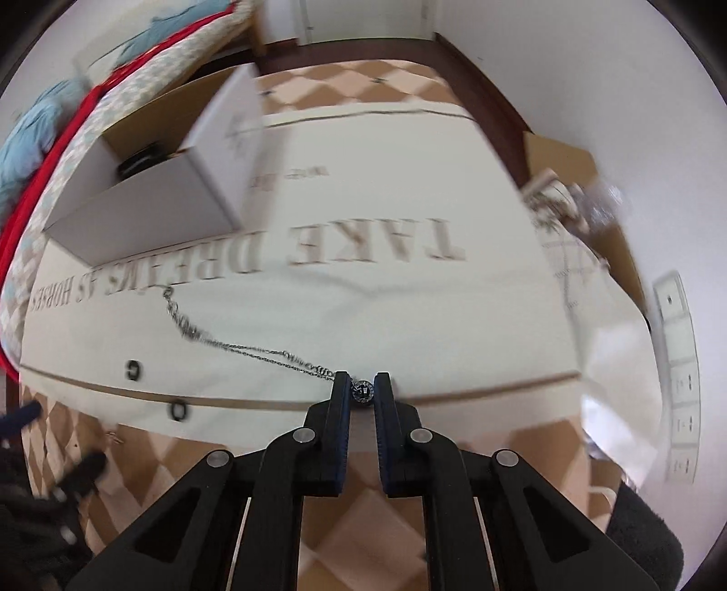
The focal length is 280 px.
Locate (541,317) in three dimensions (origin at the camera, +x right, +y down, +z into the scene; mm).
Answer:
(103, 5, 136)

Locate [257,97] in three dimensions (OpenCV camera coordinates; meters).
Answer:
(-0.081, -0.164, 0.161)

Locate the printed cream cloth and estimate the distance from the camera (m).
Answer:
[408, 296], 0.143 m

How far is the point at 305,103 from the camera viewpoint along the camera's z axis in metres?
0.212

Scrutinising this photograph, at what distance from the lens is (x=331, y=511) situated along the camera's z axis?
0.358 ft

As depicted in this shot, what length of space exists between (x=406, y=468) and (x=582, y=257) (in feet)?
1.878

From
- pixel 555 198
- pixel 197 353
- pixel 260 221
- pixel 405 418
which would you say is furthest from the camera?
pixel 555 198

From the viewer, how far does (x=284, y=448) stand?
68mm

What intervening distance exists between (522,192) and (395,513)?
61.5 centimetres

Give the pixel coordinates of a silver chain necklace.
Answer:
(254, 350)

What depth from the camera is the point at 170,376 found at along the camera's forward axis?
13.3 centimetres

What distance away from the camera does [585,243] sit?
18.93 inches

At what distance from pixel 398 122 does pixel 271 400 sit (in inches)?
8.81

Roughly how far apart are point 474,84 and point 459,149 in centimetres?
137.2

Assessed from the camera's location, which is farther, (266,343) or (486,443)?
(266,343)

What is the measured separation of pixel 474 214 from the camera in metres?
0.160

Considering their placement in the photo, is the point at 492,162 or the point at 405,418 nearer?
the point at 405,418

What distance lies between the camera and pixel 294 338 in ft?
0.453

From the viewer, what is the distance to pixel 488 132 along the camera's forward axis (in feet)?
2.737
